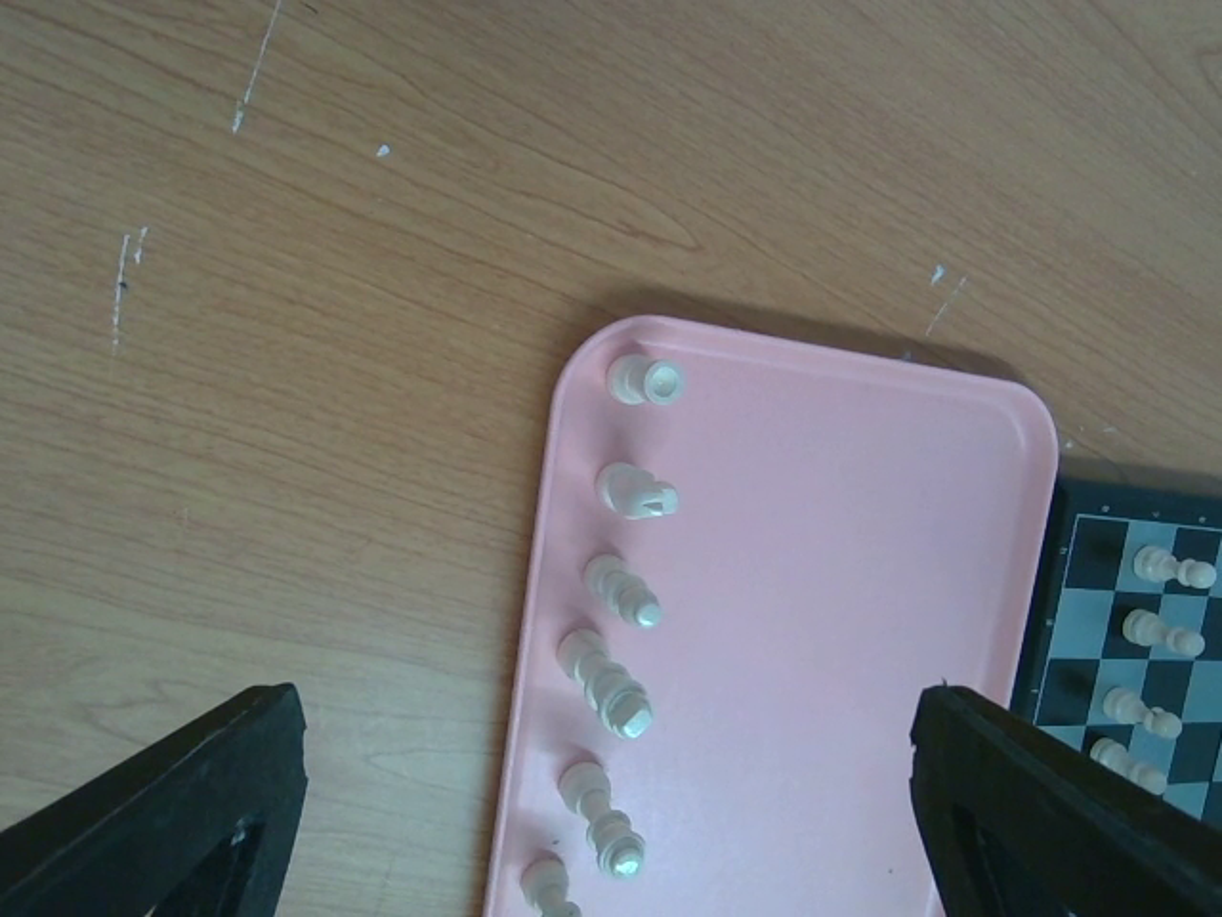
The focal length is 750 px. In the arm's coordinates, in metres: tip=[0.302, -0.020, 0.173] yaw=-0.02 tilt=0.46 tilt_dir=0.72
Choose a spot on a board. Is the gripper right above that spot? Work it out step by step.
Board: pixel (1079, 658)
Where the gripper would land: (443, 508)
Error right in the picture ≈ 0.274 m
Error up in the picture ≈ -0.083 m
Picture right, in the arm's axes = (cos(yaw), sin(yaw)) = (cos(-0.02), sin(-0.02)) = (1.000, -0.020)
Picture up, in the arm's axes = (-sin(yaw), cos(yaw)) = (0.020, 1.000)
Move = error right × picture right + error up × picture up = 0.274 × (1.000, -0.020) + (-0.083) × (0.020, 1.000) = (0.272, -0.088) m
Goal = tip + move = (0.302, -0.020) + (0.272, -0.088) = (0.574, -0.108) m
Distance to move = √(0.272² + (-0.088)²) = 0.286 m
Lined up (within 0.02 m)? 0.286 ≥ 0.02, so no
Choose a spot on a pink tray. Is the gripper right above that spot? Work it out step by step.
Pink tray: pixel (842, 564)
Where the gripper would land: (443, 508)
Error right in the picture ≈ 0.156 m
Error up in the picture ≈ -0.032 m
Picture right, in the arm's axes = (cos(yaw), sin(yaw)) = (cos(-0.02), sin(-0.02)) = (1.000, -0.020)
Picture up, in the arm's axes = (-sin(yaw), cos(yaw)) = (0.020, 1.000)
Move = error right × picture right + error up × picture up = 0.156 × (1.000, -0.020) + (-0.032) × (0.020, 1.000) = (0.155, -0.035) m
Goal = tip + move = (0.302, -0.020) + (0.155, -0.035) = (0.457, -0.055) m
Distance to move = √(0.155² + (-0.035)²) = 0.159 m
Lined up (within 0.02 m)? 0.159 ≥ 0.02, so no
